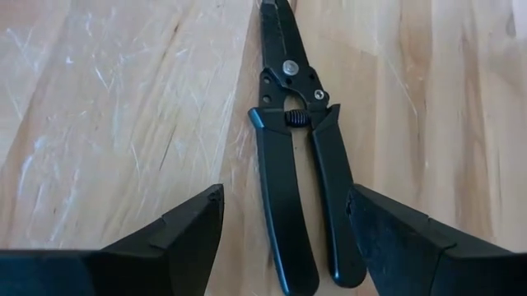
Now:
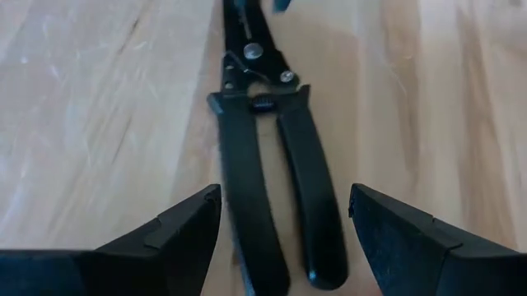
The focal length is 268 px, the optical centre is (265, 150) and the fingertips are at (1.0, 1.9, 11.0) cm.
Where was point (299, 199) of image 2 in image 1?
[325, 205]
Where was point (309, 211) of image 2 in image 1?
[333, 217]
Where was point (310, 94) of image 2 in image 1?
[340, 113]
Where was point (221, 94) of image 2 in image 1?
[261, 107]
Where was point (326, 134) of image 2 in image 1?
[351, 149]
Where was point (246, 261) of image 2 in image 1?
[281, 262]
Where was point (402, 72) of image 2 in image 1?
[413, 93]
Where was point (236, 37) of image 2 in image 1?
[275, 53]
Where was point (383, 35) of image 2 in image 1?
[399, 55]
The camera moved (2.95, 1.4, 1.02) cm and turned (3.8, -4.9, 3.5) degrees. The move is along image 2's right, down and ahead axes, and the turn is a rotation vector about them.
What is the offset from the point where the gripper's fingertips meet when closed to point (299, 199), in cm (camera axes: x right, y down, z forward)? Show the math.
Same point in image 1: (325, 205)
Lens distortion: small
With the camera's turn undone = (325, 205) rotated by (-3.8, 4.9, -3.5) degrees = (355, 221)
Shift in x = 355 - 299 = 56 px
Pixels from centre = 355 - 265 = 90 px
Depth = (focal length · move right - pixels from centre · move ahead) / shift = (268 · 2.95 - 90 · 1.02) / 56 = (790.6 - 91.8) / 56 = 698.8 / 56 = 12.5 cm
Right of the camera = (x - centre x) · depth / focal length = (299 - 265) · 12.5 / 268 = 1.6 cm
Down from the camera = (y - centre y) · depth / focal length = (199 - 150) · 12.5 / 268 = 2.3 cm
Offset = (right, down, depth) - fingertips = (1.6, 2.3, 12.5) - (1.0, 1.9, 11.0) = (0.6, 0.4, 1.5) cm
If I closed now, would that point be between the fingertips? maybe
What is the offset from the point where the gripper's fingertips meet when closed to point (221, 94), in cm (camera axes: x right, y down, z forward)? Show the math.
Same point in image 1: (261, 107)
Lens distortion: small
With the camera's turn undone = (261, 107) rotated by (-3.8, 4.9, -3.5) degrees = (282, 125)
Shift in x = 282 - 221 = 61 px
Pixels from centre = 282 - 265 = 17 px
Depth = (focal length · move right - pixels from centre · move ahead) / shift = (268 · 2.95 - 17 · 1.02) / 61 = (790.6 - 17.34) / 61 = 773.26 / 61 = 12.7 cm
Right of the camera = (x - centre x) · depth / focal length = (221 - 265) · 12.7 / 268 = -2.1 cm
Down from the camera = (y - centre y) · depth / focal length = (94 - 150) · 12.7 / 268 = -2.7 cm
Offset = (right, down, depth) - fingertips = (-2.1, -2.7, 12.7) - (1.0, 1.9, 11.0) = (-3.1, -4.6, 1.7) cm
If I closed now, would that point be between the fingertips? no
